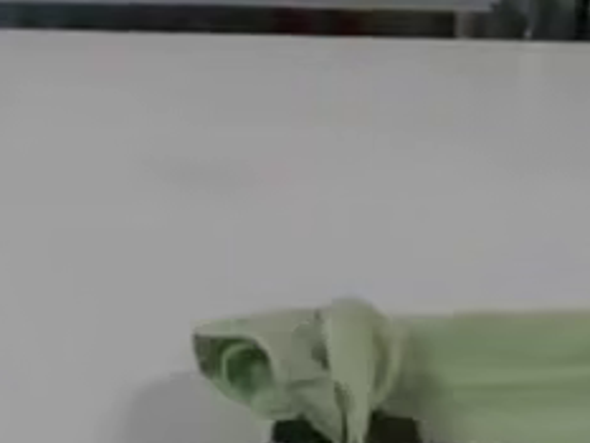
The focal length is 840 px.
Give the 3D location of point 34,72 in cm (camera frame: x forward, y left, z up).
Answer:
(50.1, 15.7, 8.9)

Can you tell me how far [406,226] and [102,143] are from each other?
0.533 ft

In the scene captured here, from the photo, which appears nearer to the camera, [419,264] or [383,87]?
[419,264]

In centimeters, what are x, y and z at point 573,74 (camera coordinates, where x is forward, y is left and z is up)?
(52.8, -17.5, 9.2)

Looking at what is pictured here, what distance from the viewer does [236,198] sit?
368 millimetres

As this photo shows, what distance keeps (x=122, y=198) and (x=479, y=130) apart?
0.196m

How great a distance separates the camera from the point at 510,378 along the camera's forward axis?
0.864ft

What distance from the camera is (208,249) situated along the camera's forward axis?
330 millimetres

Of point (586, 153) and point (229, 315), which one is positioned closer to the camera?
point (229, 315)

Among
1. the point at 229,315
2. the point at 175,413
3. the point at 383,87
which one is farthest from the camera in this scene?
the point at 383,87

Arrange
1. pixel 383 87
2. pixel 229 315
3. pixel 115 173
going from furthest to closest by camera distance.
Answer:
pixel 383 87 → pixel 115 173 → pixel 229 315

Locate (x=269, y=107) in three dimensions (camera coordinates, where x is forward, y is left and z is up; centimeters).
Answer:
(46.6, 1.4, 6.3)

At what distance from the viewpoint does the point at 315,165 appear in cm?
40.3

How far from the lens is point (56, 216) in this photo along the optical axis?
0.348 meters

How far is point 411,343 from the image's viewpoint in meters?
0.268

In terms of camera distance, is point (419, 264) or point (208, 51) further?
point (208, 51)

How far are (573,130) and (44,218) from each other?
279mm

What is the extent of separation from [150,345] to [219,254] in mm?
62

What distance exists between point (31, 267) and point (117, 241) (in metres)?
0.036

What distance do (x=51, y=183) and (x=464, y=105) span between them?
0.774ft

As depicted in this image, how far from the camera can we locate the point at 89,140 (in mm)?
417

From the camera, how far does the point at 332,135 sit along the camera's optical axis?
0.434 metres

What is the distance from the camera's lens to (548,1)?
991 millimetres
